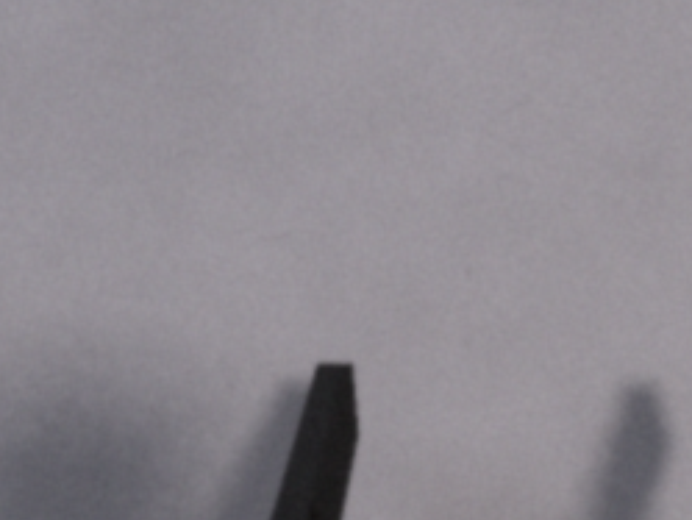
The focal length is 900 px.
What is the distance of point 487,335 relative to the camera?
196 millimetres

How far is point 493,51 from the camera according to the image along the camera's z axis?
211 millimetres

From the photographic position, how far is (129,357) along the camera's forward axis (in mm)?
202

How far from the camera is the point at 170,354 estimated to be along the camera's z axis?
0.660 ft

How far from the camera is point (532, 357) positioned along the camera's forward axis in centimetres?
19.3
